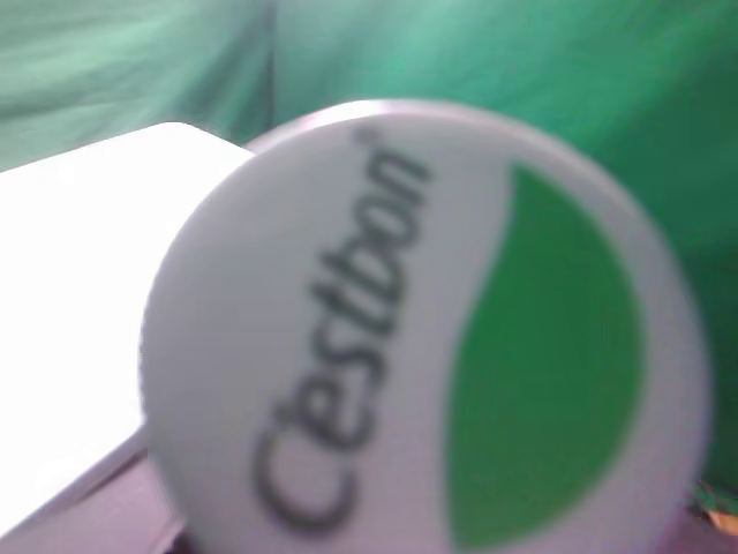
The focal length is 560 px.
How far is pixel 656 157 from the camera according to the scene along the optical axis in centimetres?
55.4

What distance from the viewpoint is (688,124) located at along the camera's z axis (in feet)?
1.737

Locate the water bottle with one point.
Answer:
[427,335]

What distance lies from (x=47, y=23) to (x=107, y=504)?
1.818 feet

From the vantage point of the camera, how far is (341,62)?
73.1 cm

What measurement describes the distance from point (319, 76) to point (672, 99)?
0.427m

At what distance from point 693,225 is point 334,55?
0.463m

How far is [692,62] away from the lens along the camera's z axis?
51.2 centimetres

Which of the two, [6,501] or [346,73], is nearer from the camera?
[6,501]

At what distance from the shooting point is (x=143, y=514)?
0.066m

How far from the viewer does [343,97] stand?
0.748m

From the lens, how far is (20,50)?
491 mm

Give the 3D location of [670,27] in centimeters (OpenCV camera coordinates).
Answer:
(26.8, -21.1, 51.4)

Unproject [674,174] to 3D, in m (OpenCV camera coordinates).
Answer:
(0.291, -0.083, 0.551)

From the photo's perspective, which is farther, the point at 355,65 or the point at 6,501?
the point at 355,65

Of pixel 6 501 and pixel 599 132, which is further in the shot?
pixel 599 132

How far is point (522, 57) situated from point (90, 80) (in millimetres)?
437

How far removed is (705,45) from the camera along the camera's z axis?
1.648 ft
